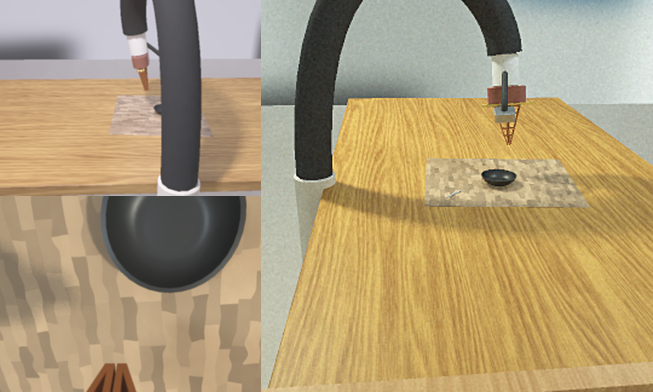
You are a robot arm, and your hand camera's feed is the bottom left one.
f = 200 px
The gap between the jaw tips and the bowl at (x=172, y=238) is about 3.7 inches.
